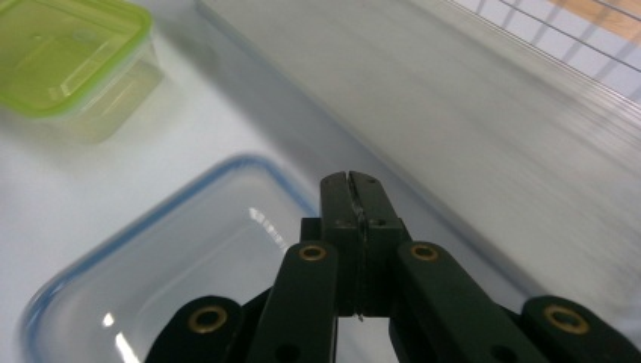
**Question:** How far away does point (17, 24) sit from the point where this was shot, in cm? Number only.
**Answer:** 24.0

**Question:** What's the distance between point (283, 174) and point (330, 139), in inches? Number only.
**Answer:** 1.7

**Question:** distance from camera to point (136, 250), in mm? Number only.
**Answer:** 207

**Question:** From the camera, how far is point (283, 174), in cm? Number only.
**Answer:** 22.7

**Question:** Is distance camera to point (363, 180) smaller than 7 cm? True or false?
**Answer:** false

